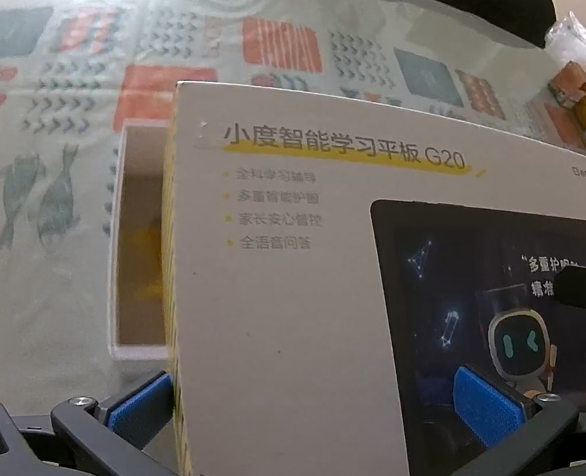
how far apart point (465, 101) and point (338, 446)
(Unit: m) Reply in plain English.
They're about 0.601 metres apart.

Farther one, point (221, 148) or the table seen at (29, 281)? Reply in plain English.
The table seen at (29, 281) is further.

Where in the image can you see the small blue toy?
This photo doesn't show any small blue toy.

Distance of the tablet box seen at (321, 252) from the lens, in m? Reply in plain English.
Close to 0.139 metres.

